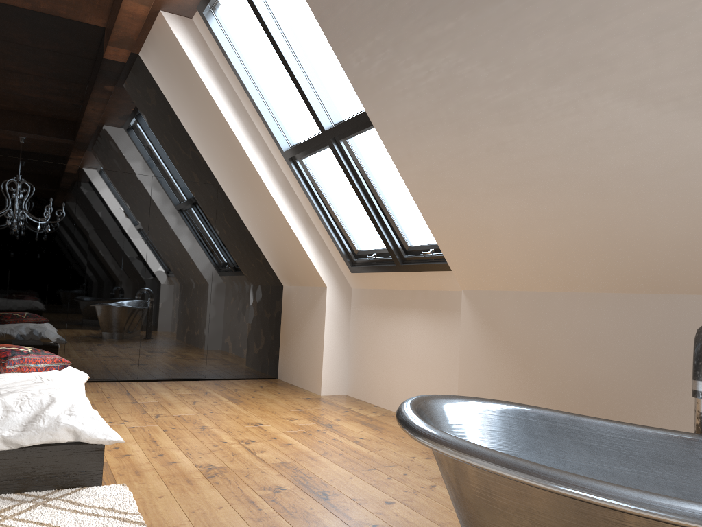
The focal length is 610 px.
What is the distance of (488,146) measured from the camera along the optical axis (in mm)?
2968

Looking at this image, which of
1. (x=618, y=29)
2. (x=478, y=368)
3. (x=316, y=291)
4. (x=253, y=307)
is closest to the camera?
(x=618, y=29)

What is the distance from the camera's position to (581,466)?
1946 mm

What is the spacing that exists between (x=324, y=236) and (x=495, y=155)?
110 inches

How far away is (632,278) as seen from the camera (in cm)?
274

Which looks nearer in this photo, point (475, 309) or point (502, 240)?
point (502, 240)

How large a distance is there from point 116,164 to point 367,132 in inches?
113

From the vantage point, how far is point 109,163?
229 inches

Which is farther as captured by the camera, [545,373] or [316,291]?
[316,291]

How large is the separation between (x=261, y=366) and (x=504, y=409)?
4.67m

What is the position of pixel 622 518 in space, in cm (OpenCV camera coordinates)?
(58, 55, 131)

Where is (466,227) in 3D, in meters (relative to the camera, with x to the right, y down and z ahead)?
(0.66, -0.21, 3.48)

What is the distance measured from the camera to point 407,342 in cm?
487

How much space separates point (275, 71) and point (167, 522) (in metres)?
3.39

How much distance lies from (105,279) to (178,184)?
1173 mm

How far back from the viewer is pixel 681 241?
2438mm

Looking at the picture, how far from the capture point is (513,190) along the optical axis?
3011 millimetres

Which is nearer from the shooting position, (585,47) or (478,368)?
(585,47)

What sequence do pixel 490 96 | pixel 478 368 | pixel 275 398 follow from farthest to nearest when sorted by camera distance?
pixel 275 398, pixel 478 368, pixel 490 96

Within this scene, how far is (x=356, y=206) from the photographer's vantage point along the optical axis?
4958 millimetres

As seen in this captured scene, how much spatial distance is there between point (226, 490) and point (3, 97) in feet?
14.5

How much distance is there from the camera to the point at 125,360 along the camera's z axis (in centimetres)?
584

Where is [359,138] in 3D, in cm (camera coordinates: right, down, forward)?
(6, -89, 433)
